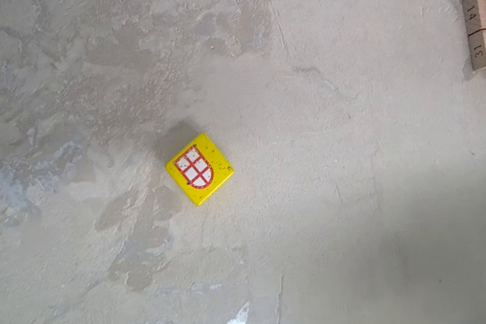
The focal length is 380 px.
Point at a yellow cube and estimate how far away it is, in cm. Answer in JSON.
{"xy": [199, 169], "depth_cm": 21.6}
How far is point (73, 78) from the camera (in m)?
0.224
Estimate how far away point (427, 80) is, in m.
0.278
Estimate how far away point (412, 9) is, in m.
0.280
